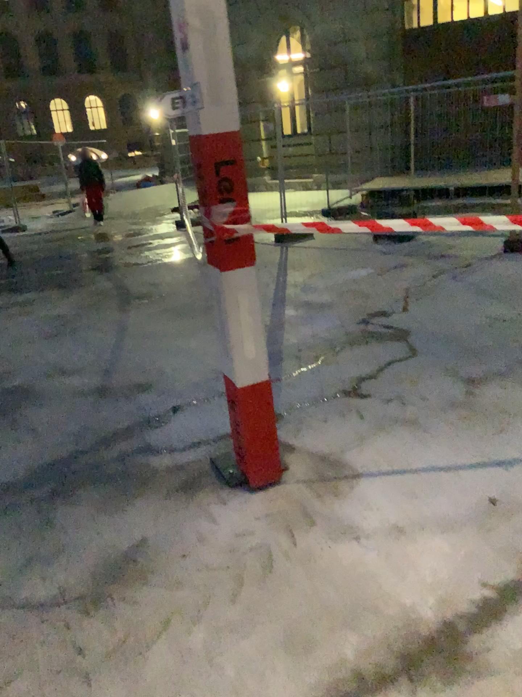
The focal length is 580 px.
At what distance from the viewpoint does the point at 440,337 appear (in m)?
4.32

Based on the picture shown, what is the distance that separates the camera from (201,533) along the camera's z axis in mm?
2352

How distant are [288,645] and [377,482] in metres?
0.97

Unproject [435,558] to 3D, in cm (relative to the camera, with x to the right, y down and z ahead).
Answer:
(64, 80, 212)

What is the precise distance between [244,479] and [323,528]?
1.55ft

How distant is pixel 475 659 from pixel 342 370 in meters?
2.31

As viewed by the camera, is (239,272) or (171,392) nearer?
(239,272)

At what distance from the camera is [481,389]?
3416 mm

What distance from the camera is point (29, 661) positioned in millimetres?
1816

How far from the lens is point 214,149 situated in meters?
2.16

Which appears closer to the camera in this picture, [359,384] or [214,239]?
[214,239]

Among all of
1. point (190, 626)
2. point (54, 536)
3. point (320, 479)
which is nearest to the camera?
point (190, 626)

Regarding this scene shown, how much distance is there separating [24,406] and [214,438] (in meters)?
1.40

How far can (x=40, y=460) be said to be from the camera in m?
3.03

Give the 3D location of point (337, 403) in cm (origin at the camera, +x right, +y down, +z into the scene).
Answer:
(46, 37, 343)

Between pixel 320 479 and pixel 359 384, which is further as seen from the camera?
pixel 359 384

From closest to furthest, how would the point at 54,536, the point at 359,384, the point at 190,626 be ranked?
the point at 190,626 < the point at 54,536 < the point at 359,384

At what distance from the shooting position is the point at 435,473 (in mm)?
2629

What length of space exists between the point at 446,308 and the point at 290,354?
157 centimetres

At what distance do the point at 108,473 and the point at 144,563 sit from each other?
74 cm

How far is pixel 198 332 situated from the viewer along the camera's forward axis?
481cm

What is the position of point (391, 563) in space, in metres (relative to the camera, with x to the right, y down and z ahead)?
(0.48, 0.81, 2.11)

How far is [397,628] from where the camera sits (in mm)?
1827
